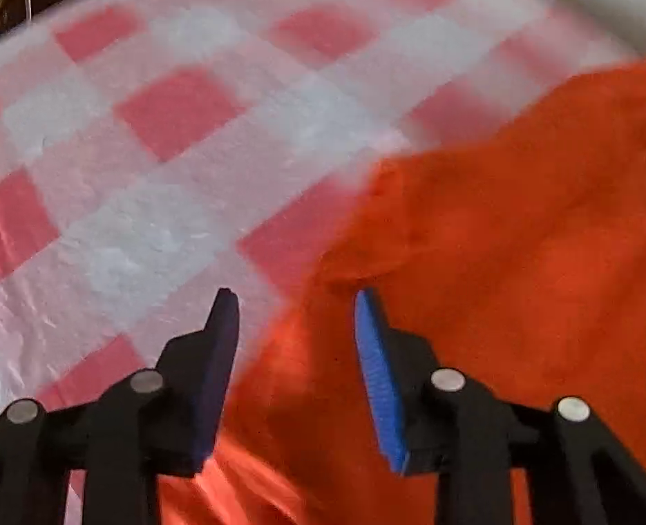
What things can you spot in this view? I can see an orange cloth, a red and white checkered covering and a pair of black gripper fingers.
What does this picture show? It shows an open gripper held over orange fabric spread on a checkered covering.
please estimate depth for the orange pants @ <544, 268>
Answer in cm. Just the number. 17.2
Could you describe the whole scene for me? A piece of bright orange fabric lies on a red and white checkered surface that looks like a shiny tablecloth. Two black gripper fingers reach in from the bottom of the view, and the one on the right has a blue pad on its inner side.
